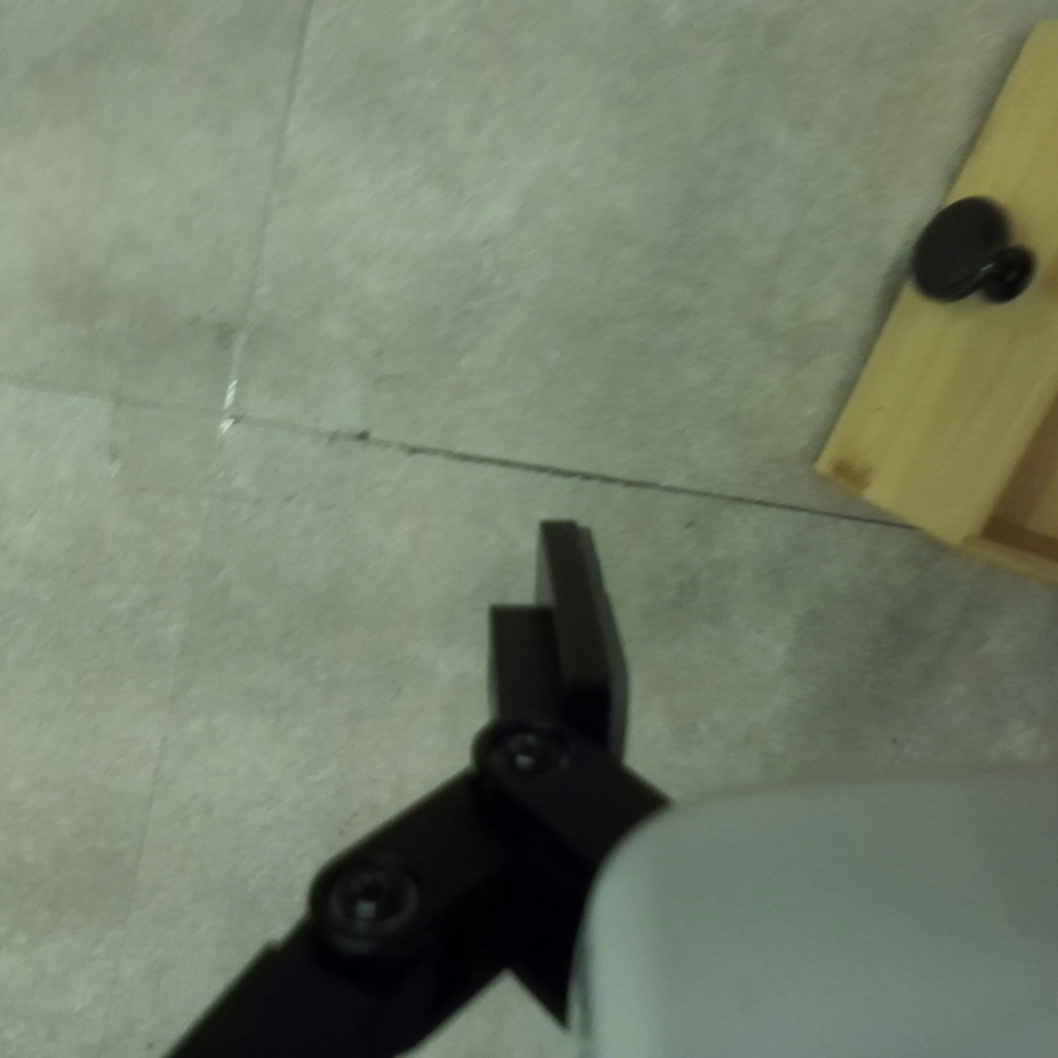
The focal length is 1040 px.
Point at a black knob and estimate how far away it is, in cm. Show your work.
Pixel: (966, 263)
Edge pixels: (972, 292), (974, 196)
Span in the image = sqrt((974 - 972)^2 + (292 - 196)^2) = 96 px
True span ≈ 2.7 cm
Depth = focal length * true span / span in the image = 1040 * 2.7 / 96 = 29.2 cm
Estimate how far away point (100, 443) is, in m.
0.282
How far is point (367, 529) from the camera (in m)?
0.320
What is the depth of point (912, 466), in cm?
31.8
